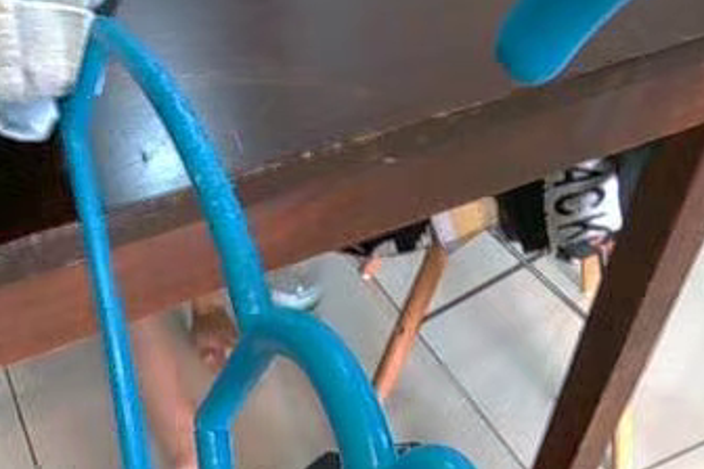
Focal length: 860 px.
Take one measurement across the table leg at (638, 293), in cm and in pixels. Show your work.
True size ≈ 5.5 cm
Endpoints: (603, 277), (671, 309)
Size in pixels = √((671 − 603)² + (309 − 277)²) = 75 px
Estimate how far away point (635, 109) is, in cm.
46.1
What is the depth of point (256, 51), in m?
0.41
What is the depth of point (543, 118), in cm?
42.9
